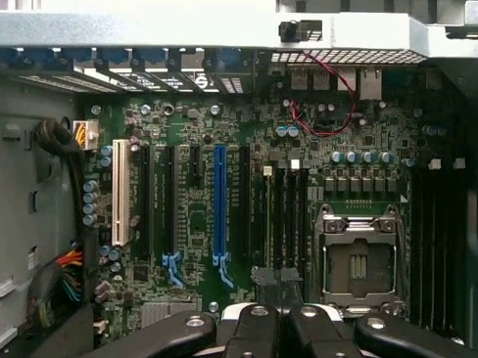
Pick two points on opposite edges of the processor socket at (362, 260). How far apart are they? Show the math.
Actual size ≈ 6.2 cm
Edges: (322, 263), (395, 259)
Size in pixels = √((395 - 322)² + (263 - 259)²) = 73 px
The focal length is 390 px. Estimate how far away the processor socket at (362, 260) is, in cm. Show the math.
Distance from the camera = focal length · actual size / size in pixels = 390 · 6.2 / 73 = 33.1 cm
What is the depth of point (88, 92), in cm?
31.4
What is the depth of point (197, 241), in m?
0.323
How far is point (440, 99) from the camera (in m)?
0.327
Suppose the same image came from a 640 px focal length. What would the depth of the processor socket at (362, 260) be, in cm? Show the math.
Distance from the camera = focal length · actual size / size in pixels = 640 · 6.2 / 73 = 54.4 cm
